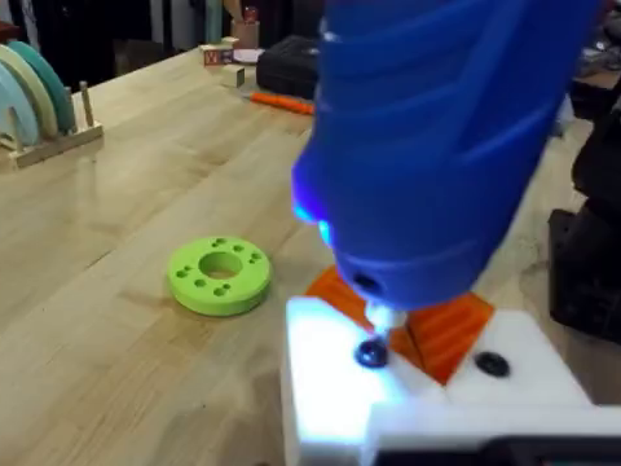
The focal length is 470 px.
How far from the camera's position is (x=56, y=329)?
0.347m

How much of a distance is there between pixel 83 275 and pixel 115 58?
2335 millimetres

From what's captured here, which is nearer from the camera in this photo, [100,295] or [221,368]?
[221,368]

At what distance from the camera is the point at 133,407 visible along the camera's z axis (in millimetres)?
305

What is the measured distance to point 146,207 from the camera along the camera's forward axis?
49.5 centimetres

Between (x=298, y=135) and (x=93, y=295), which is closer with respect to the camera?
(x=93, y=295)

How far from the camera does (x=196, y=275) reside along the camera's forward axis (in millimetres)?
387

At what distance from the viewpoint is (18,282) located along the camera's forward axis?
380 mm

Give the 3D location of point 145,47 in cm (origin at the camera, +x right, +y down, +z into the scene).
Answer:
(-85.3, -96.0, 237.6)

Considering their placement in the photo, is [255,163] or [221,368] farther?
[255,163]

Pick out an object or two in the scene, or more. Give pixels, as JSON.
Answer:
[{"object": "holder", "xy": [335, 387]}, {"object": "screw", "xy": [370, 352]}]

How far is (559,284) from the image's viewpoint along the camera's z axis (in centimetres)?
45.6

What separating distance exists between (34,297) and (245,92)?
1.803 ft

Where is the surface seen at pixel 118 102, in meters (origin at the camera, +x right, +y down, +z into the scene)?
(-0.302, -0.204, 0.717)

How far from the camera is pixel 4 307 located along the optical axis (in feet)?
1.172

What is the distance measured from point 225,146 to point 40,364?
38.5 cm

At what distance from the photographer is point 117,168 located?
1.817 ft
